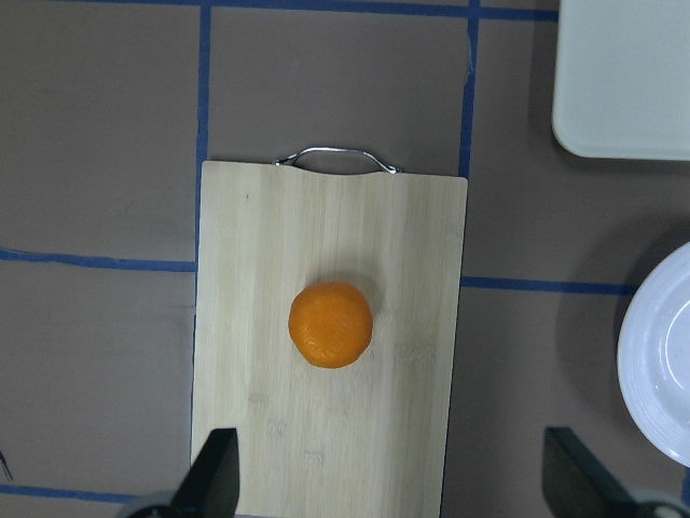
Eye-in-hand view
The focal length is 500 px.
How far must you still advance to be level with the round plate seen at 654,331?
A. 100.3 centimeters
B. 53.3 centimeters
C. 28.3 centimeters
C. 28.3 centimeters

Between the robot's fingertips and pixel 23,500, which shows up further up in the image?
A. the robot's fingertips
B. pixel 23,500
A. the robot's fingertips

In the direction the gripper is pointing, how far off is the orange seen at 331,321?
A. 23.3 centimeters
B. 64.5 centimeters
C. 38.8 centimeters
A. 23.3 centimeters

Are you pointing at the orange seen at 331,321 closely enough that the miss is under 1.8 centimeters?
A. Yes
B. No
B. No

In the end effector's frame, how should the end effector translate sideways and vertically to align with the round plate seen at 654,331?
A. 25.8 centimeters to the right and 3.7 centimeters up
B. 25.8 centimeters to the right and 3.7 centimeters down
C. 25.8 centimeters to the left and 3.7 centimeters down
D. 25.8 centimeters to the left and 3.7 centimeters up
B. 25.8 centimeters to the right and 3.7 centimeters down

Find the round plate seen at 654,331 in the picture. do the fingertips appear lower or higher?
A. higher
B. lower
B. lower

